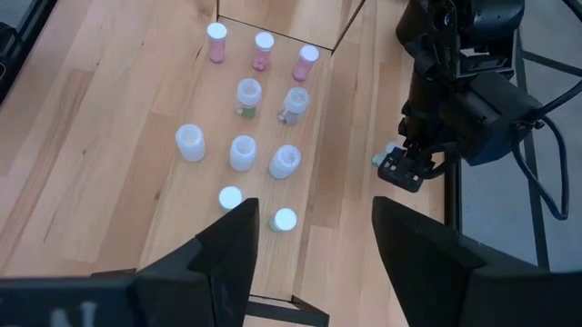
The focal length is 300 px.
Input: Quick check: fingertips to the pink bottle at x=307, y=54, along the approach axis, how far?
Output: 36.0 cm
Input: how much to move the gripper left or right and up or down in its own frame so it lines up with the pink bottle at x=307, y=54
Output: right: 1.6 cm, up: 5.4 cm
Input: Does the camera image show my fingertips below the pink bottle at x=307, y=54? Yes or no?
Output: yes
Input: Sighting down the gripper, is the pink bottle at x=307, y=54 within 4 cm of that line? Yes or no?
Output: no
